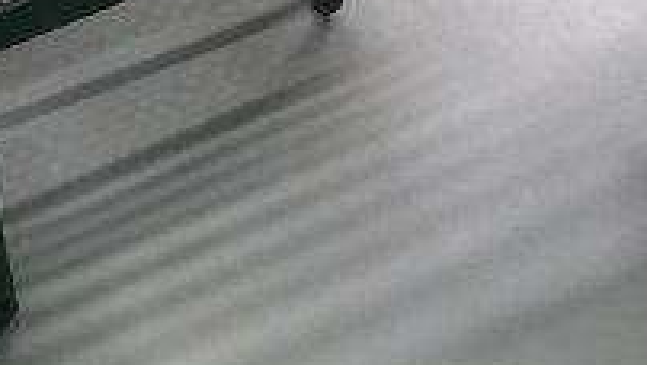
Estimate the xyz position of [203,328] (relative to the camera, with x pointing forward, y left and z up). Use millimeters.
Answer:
(97, 17, -20)

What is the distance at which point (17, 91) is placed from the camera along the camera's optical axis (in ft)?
0.363

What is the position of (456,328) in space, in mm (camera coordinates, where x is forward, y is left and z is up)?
(98, -19, -20)

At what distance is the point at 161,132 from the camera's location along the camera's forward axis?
0.109 meters

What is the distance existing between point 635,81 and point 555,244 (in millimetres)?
33

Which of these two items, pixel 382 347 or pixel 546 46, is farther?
pixel 546 46

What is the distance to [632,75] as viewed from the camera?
11.7 cm

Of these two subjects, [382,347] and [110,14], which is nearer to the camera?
[382,347]

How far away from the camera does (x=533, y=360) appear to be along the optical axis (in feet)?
0.319

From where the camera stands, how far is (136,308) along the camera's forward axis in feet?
0.320

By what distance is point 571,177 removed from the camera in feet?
0.356

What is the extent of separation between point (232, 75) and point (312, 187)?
0.93 inches

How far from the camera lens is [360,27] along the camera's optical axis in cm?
11.8

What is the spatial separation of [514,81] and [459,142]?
0.015 m

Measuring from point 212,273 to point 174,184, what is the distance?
0.61 inches

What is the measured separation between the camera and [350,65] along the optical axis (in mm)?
115

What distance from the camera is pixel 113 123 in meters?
0.109

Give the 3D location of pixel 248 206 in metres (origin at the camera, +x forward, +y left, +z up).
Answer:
(0.104, 0.011, -0.004)

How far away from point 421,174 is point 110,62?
5.4 centimetres
